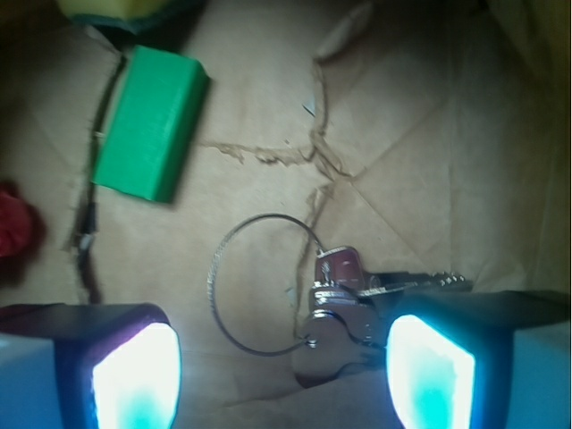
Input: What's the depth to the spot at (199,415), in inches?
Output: 4.4 in, roughly.
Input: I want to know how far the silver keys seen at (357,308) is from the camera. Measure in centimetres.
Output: It's about 11.0 cm away.
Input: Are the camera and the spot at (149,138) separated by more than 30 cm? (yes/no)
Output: no
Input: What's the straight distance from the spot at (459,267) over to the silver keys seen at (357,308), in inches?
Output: Roughly 1.6 in in a straight line.
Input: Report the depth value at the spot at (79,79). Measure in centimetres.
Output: That's 13.6 cm.
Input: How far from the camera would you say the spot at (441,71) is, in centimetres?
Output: 11.0 cm or so.
